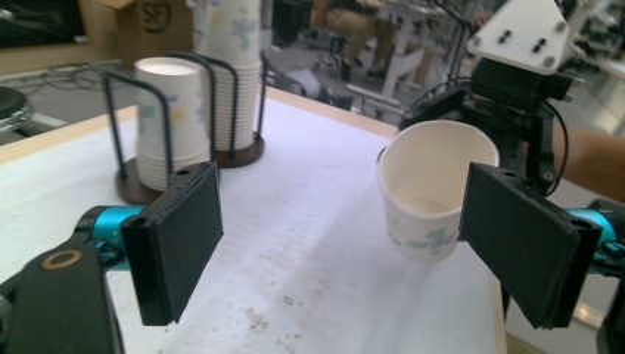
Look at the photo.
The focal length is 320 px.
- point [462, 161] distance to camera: 21 centimetres
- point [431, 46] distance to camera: 285 centimetres
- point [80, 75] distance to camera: 224 centimetres
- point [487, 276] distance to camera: 32 centimetres
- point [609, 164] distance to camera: 28 centimetres
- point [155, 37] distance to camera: 236 centimetres
